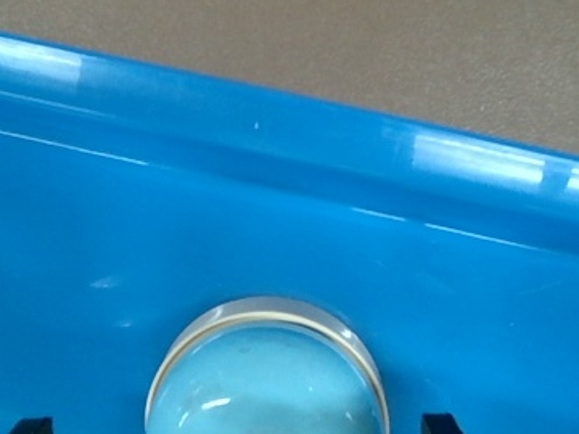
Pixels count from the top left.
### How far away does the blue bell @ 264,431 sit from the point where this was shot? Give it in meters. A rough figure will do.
0.14 m.

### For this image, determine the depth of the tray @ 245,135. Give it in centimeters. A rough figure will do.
13 cm.

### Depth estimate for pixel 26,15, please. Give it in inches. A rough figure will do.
6 in.

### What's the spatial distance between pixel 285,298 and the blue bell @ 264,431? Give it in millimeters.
41 mm.

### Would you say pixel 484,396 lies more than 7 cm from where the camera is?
Yes.

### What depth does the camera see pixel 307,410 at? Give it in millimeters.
141 mm.

